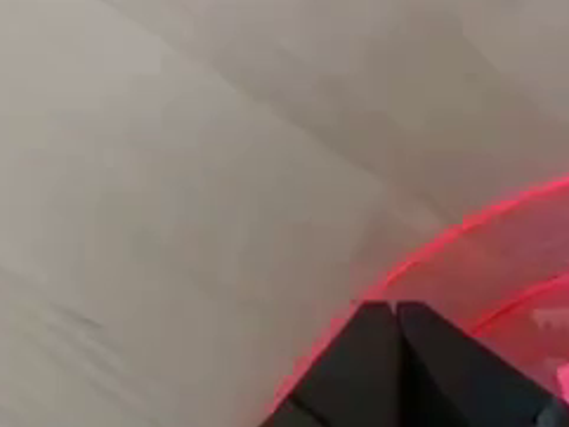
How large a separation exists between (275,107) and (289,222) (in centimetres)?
1.9

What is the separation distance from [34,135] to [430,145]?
0.208ft

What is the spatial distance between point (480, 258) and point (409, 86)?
30 mm

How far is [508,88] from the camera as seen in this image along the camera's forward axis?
0.385 feet

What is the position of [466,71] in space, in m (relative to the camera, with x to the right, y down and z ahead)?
(0.028, -0.022, 0.118)

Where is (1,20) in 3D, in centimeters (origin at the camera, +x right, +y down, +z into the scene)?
(-4.5, -3.1, 12.3)

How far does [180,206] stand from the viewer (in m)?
0.124

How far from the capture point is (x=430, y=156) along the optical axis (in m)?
0.120

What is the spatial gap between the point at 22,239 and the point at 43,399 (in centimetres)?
2.7

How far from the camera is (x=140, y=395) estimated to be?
0.424 ft

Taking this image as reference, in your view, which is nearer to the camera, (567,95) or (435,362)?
(435,362)

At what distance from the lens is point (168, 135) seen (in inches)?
4.84

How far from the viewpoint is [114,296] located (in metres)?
0.127

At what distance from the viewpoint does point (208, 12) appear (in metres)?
0.120

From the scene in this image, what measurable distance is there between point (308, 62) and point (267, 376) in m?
0.051

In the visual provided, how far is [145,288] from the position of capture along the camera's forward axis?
127mm

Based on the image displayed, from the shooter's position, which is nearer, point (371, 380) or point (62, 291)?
point (371, 380)

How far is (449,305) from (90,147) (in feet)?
0.207

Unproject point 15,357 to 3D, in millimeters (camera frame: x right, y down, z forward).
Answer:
(-45, 24, 130)

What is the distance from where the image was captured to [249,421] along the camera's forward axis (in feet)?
0.421
